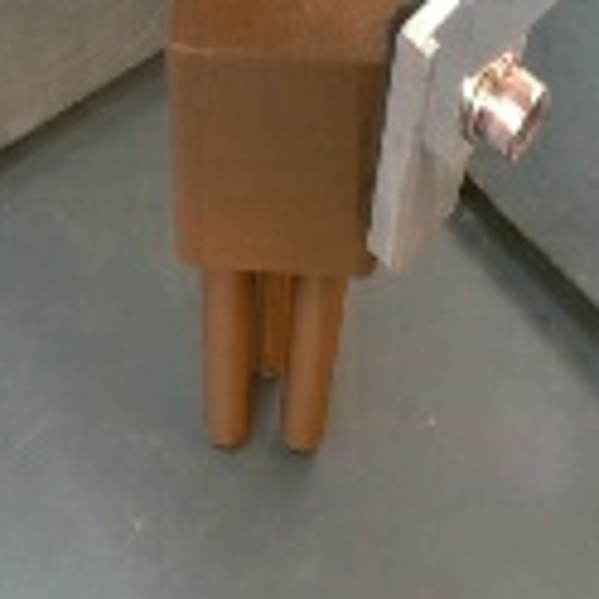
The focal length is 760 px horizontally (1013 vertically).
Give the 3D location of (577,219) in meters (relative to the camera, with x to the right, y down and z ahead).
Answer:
(0.082, -0.018, 0.228)

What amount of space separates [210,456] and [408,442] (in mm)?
54

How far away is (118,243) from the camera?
231mm

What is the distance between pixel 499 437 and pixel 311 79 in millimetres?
112

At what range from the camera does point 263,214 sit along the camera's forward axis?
0.502 feet

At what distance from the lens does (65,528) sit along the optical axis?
0.617 ft

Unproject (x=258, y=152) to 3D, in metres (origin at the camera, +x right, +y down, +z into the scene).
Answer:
(-0.008, -0.021, 0.145)

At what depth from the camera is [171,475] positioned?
19.8cm

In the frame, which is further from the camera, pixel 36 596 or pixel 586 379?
pixel 586 379

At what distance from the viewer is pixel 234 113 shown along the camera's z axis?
14.1cm

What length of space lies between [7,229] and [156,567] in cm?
9.5

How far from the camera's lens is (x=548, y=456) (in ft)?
0.701

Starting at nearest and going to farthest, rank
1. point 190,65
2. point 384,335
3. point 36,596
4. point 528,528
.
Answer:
point 190,65
point 36,596
point 528,528
point 384,335

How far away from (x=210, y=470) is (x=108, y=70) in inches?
4.39

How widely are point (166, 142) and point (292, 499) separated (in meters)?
0.104

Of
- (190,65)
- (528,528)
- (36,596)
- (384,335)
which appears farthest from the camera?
(384,335)

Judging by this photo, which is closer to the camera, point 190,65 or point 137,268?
point 190,65

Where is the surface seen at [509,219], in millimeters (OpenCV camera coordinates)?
(65, -19, 238)

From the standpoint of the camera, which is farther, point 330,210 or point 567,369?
point 567,369

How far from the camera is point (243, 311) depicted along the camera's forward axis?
17.6cm

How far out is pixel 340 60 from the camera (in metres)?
0.134

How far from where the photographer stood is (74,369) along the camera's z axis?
20.9cm

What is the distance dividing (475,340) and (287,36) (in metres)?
0.118
